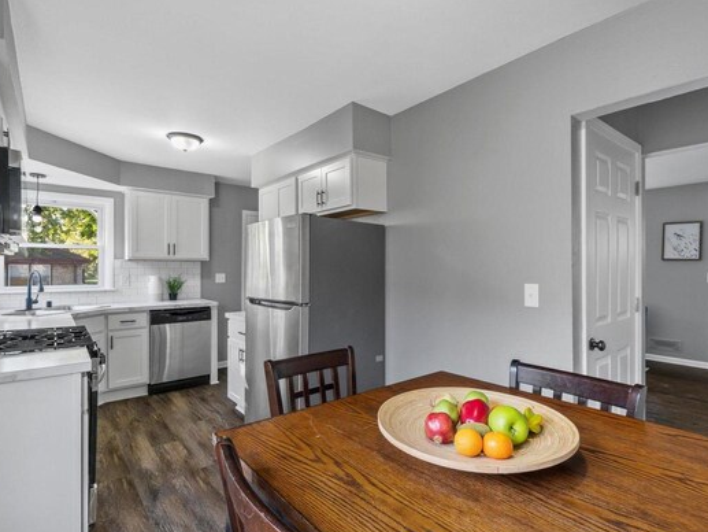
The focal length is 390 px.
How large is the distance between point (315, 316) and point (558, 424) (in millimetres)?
1728

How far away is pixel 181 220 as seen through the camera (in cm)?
463

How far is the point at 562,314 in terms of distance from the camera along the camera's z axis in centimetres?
189

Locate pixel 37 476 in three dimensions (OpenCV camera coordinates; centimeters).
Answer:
(-127, 85, 165)

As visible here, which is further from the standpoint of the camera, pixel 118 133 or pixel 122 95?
pixel 118 133

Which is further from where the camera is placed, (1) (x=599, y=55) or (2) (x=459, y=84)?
(2) (x=459, y=84)

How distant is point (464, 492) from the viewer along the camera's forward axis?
0.81 metres

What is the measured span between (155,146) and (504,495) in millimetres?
3938

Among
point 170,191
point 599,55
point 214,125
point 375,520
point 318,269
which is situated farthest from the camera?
point 170,191

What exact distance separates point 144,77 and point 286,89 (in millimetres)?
834

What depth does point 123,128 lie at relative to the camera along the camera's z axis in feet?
10.8

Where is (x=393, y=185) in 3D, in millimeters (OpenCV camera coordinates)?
(302, -594, 2918)

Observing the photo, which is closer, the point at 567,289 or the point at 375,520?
the point at 375,520

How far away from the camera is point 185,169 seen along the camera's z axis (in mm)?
4554

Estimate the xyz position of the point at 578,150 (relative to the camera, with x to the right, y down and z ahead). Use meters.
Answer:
(1.14, -0.58, 1.93)

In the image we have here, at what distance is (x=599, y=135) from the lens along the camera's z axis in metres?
2.10

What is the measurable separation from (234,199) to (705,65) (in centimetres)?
475

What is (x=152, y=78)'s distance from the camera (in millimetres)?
2451

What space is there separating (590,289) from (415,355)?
120 centimetres

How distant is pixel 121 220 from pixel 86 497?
3389 mm

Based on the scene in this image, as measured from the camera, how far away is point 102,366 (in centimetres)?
217

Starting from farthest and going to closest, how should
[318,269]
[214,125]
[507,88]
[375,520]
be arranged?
[214,125] → [318,269] → [507,88] → [375,520]

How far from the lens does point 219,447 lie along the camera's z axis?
2.41ft
